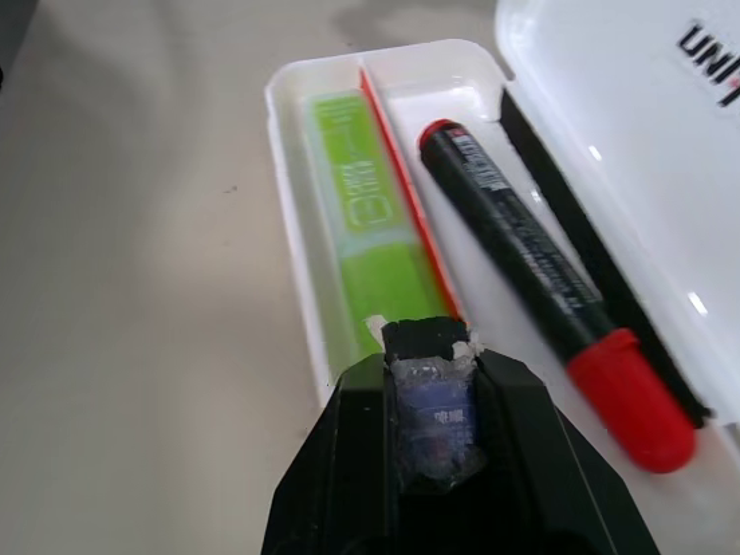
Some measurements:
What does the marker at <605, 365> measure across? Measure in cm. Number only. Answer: 1.5
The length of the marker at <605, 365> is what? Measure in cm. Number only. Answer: 12.0
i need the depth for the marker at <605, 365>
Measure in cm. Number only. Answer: 12.6
